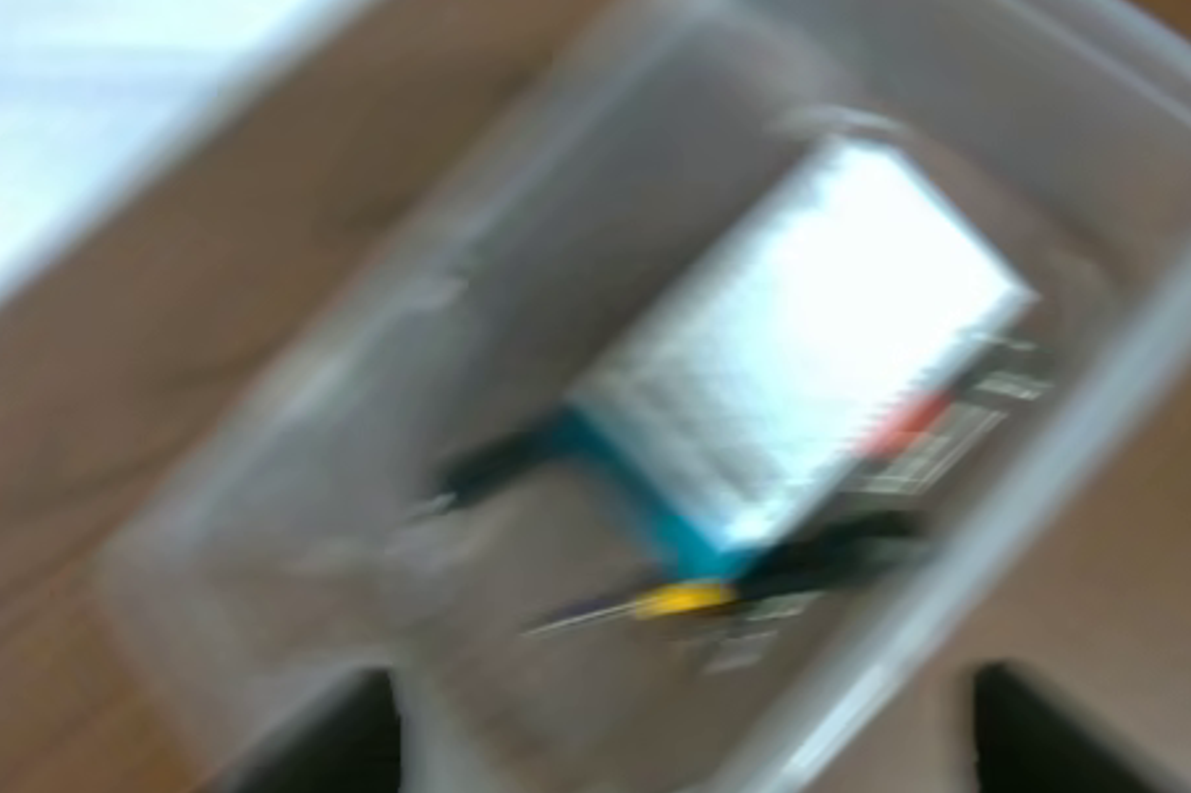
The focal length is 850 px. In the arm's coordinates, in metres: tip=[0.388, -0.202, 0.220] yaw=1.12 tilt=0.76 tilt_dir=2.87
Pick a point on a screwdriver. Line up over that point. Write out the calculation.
Screwdriver: pixel (828, 561)
Going straight down, the gripper lands at: (824, 669)
Error right in the image ≈ 0.002 m
Error up in the image ≈ 0.039 m
Image right, in the arm's axes = (cos(yaw), sin(yaw)) = (cos(1.12), sin(1.12)) = (0.436, 0.900)
Image up, in the arm's axes = (-sin(yaw), cos(yaw)) = (-0.900, 0.436)
Move = error right × image right + error up × image up = 0.002 × (0.436, 0.900) + 0.039 × (-0.900, 0.436) = (-0.034, 0.019) m
Goal = tip + move = (0.388, -0.202) + (-0.034, 0.019) = (0.354, -0.183) m
Distance to move = √((-0.034)² + 0.019²) = 0.039 m
Lined up before moving (within 0.02 m)? 0.039 ≥ 0.02, so no
